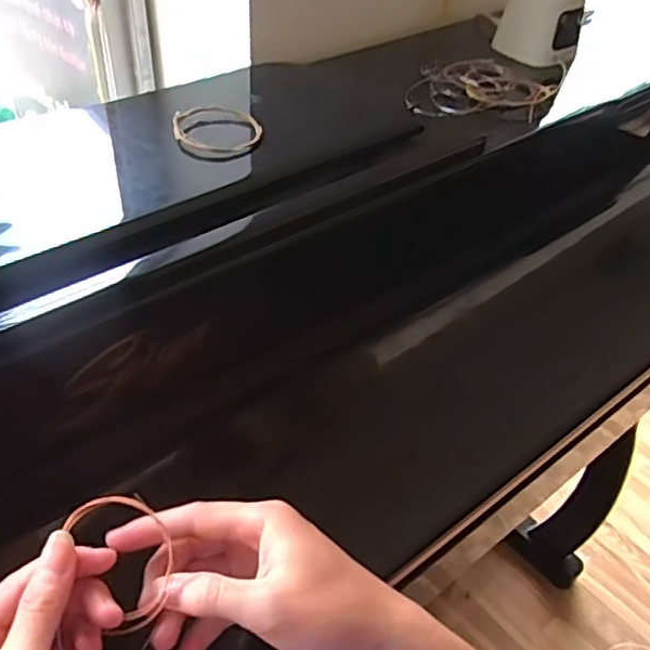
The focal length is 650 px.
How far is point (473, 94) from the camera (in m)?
0.598
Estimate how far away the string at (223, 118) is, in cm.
50.1
